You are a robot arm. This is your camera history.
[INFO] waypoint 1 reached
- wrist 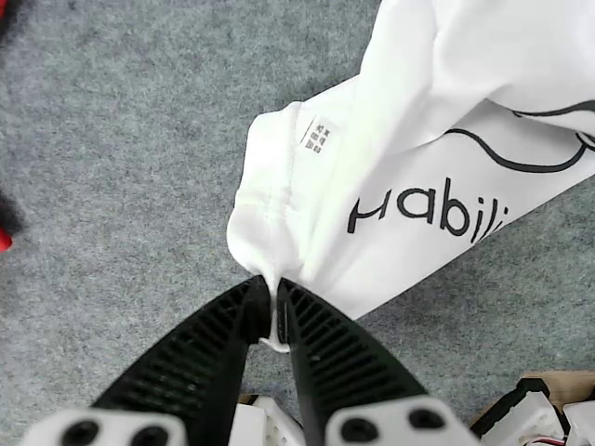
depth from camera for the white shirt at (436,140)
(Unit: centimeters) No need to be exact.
The depth is 19 cm.

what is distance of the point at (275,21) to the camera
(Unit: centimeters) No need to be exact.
About 19 cm from the camera.

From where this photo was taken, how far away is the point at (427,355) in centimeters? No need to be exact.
Looks like 27 cm.

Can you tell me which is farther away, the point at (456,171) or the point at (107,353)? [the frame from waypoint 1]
The point at (107,353).

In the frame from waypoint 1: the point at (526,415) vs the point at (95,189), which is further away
My answer is the point at (526,415).

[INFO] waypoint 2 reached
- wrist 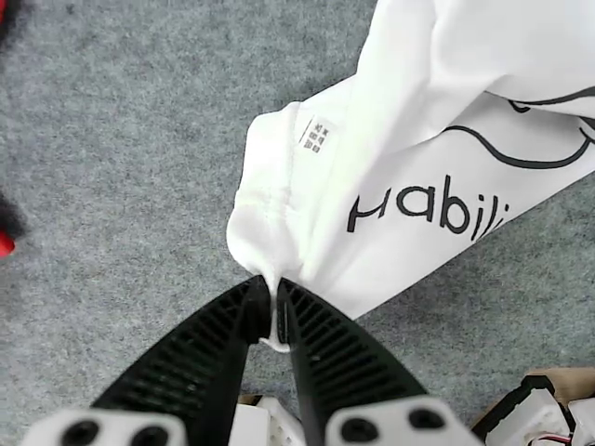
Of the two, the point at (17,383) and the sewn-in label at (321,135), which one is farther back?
The point at (17,383), by depth.

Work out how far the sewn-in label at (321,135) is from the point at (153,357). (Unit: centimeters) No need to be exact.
It's about 11 cm.

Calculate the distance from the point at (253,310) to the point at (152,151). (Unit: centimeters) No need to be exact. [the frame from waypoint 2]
I get 13 cm.

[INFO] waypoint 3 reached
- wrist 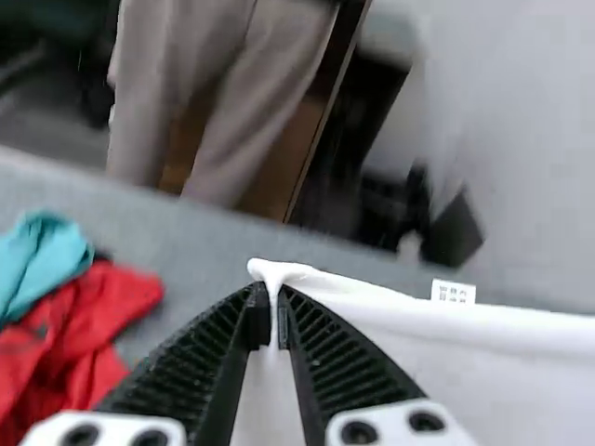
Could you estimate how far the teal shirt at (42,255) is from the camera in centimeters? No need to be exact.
That's 43 cm.

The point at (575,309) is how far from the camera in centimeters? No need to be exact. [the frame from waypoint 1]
The depth is 25 cm.

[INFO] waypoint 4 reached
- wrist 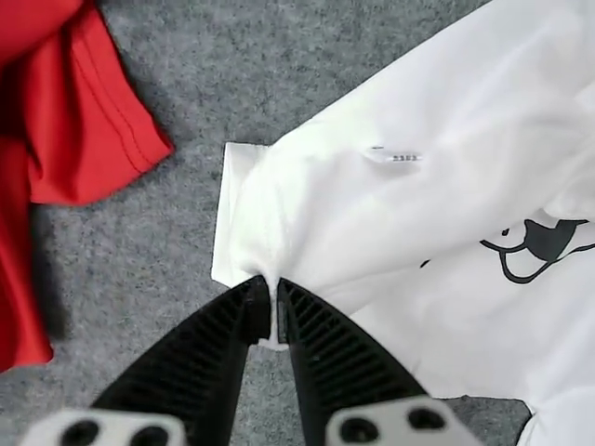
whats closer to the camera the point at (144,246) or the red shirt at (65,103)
The red shirt at (65,103), I think.

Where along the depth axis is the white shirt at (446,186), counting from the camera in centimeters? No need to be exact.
Approximately 15 cm.

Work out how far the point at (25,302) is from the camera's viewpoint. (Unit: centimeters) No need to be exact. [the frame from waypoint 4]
Somewhere near 20 cm.

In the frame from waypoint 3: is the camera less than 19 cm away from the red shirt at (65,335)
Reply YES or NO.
NO

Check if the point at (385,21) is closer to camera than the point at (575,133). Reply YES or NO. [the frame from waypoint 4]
NO

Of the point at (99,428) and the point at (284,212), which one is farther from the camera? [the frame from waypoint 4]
I think the point at (284,212).

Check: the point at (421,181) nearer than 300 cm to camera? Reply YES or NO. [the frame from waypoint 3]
YES

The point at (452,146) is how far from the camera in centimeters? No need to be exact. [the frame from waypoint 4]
It's roughly 15 cm from the lens.

